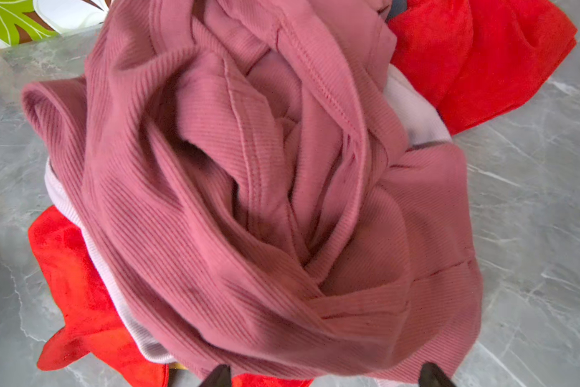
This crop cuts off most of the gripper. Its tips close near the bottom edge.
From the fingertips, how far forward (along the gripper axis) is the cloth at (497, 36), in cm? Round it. 22
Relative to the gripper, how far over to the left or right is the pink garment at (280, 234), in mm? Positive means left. +18
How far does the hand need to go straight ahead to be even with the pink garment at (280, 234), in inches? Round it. 2
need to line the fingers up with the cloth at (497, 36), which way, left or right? right
